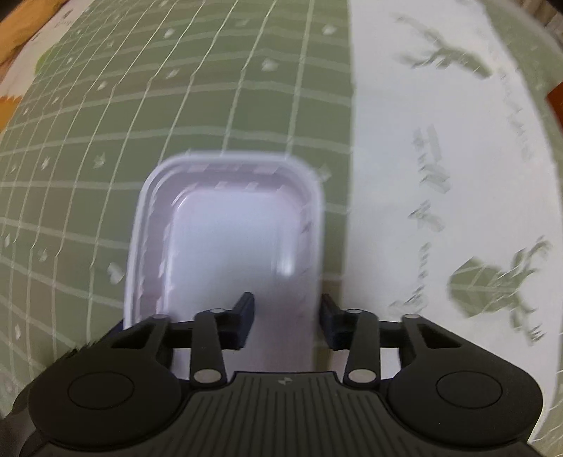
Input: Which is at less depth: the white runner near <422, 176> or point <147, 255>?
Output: point <147, 255>
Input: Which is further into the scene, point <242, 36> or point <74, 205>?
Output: point <242, 36>
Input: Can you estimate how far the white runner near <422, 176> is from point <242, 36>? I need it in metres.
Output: 0.231
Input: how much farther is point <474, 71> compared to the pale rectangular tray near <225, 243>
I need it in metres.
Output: 0.042
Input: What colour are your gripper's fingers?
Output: My gripper's fingers are black.
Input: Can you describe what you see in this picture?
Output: A pale rectangular tray sits on a green and white patterned cloth, with black gripper fingers in view at the bottom.
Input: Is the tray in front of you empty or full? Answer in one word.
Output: Empty
